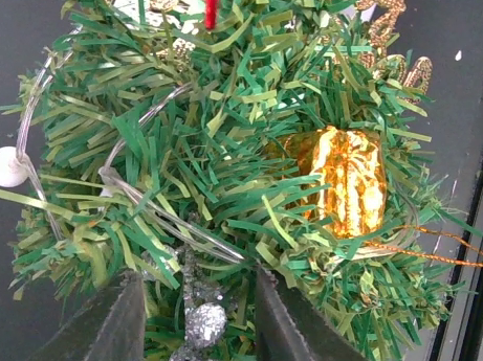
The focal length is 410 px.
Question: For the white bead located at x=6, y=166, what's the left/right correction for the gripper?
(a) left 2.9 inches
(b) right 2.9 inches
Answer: a

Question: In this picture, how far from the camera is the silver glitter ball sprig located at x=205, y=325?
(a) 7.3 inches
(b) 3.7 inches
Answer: b

